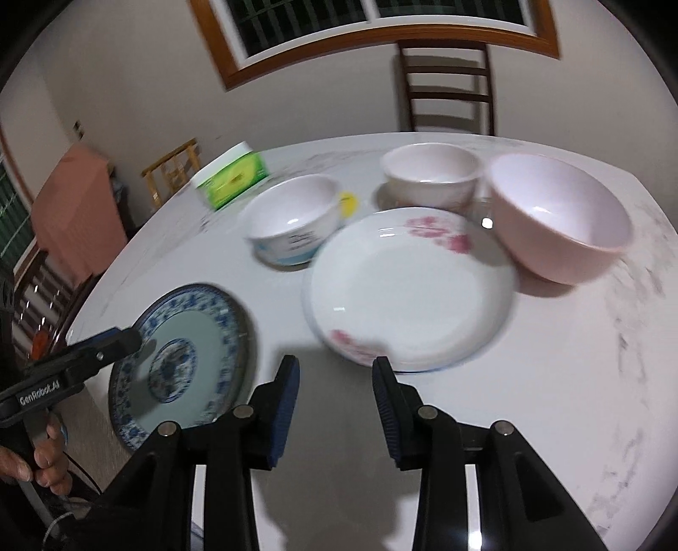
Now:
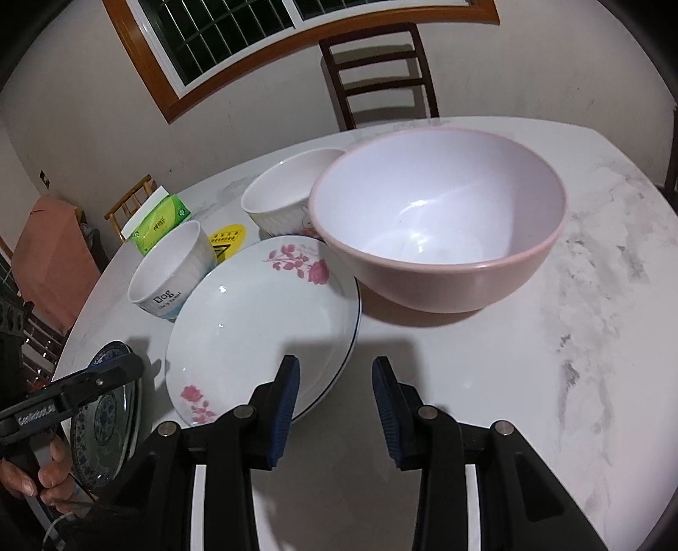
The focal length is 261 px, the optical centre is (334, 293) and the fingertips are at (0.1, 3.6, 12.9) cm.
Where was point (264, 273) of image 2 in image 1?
[405, 236]
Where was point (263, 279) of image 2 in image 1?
[404, 242]
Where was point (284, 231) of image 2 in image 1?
[429, 203]
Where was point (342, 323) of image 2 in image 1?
[491, 286]
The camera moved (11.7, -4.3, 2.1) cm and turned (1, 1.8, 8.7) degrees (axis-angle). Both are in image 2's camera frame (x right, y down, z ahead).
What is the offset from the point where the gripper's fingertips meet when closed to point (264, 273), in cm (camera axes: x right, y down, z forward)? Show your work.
Match in image 1: (405, 236)
Lens distortion: small
Corrected for the turn = (405, 236) rotated by (-1, -1.8, -8.7) degrees = (387, 232)
Shift in x = 387 - 264 = 123 px
Pixels from centre = 387 - 334 = 53 px
Depth = (focal length · move right - pixels from centre · move ahead) / shift = (261 · 11.7 - 53 · 2.1) / 123 = (3053.7 - 111.3) / 123 = 2942.4 / 123 = 23.9 cm
Right of the camera ≈ -6.6 cm
Down from the camera ≈ -1.9 cm
Offset = (right, down, depth) - fingertips = (-6.6, -1.9, 23.9) - (0.1, 3.6, 12.9) = (-6.7, -5.5, 11.0) cm
Would closing now pinch that exact spot? no
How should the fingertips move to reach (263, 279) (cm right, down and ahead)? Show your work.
Match in image 1: (404, 242)
Lens distortion: small
Corrected for the turn = (404, 242) rotated by (-1, -1.8, -8.7) degrees = (387, 238)
Shift in x = 387 - 263 = 124 px
Pixels from centre = 387 - 334 = 53 px
Depth = (focal length · move right - pixels from centre · move ahead) / shift = (261 · 11.7 - 53 · 2.1) / 124 = (3053.7 - 111.3) / 124 = 2942.4 / 124 = 23.7 cm
Right of the camera ≈ -6.6 cm
Down from the camera ≈ -1.3 cm
Offset = (right, down, depth) - fingertips = (-6.6, -1.3, 23.7) - (0.1, 3.6, 12.9) = (-6.7, -4.9, 10.8) cm
Would closing now pinch that exact spot? no
